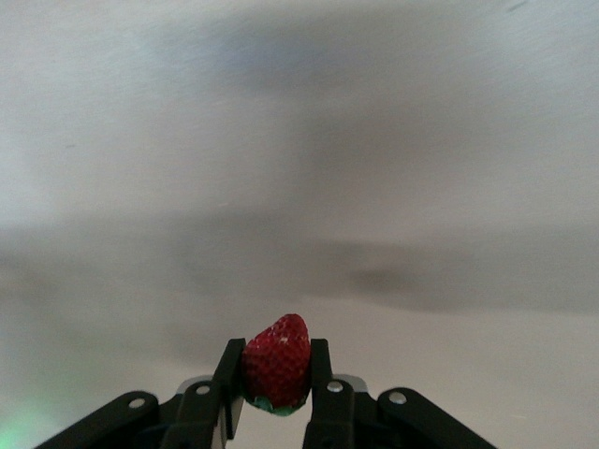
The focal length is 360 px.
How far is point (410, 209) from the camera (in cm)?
17.5
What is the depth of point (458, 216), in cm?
17.0
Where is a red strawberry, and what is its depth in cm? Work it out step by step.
Location: (275, 359)
Edges: (276, 323), (276, 412)
Span in pixels = 412 - 323 = 89 px
True span: about 3.3 cm
Depth = focal length * true span / span in pixels = 360 * 3.3 / 89 = 13.3 cm
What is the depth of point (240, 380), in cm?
13.8
